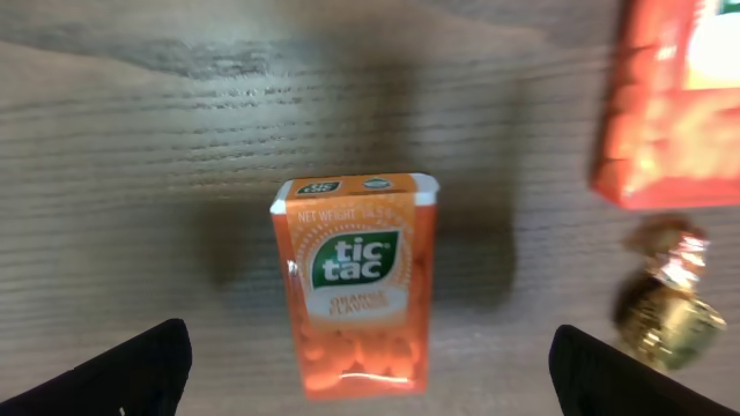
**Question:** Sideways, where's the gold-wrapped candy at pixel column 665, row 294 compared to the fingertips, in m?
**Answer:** Right 0.085 meters

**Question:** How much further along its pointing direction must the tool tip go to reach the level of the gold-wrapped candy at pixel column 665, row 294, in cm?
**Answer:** ~1.9 centimeters

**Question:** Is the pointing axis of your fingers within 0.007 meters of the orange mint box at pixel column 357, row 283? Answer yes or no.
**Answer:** No

